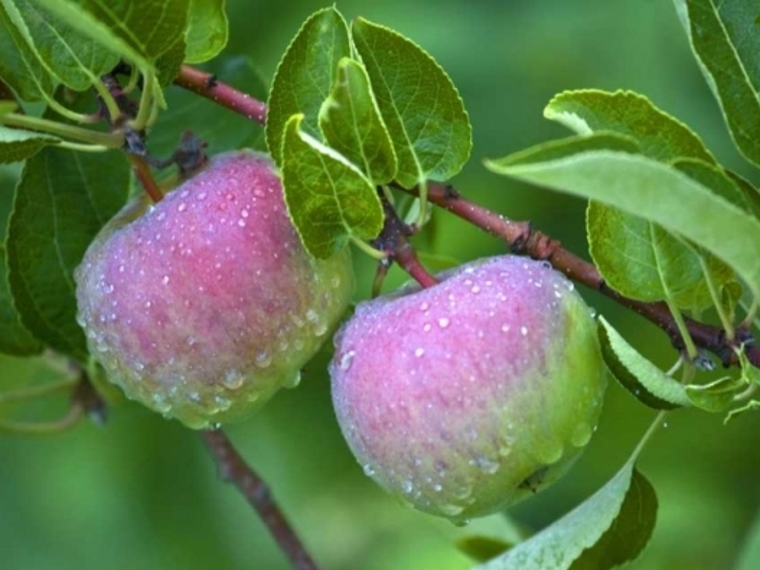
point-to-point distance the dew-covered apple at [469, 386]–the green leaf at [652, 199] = 7.2 centimeters
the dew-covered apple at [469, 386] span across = 6.7 centimeters
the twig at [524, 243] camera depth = 54.5 centimeters
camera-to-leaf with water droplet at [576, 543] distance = 53.4 centimeters
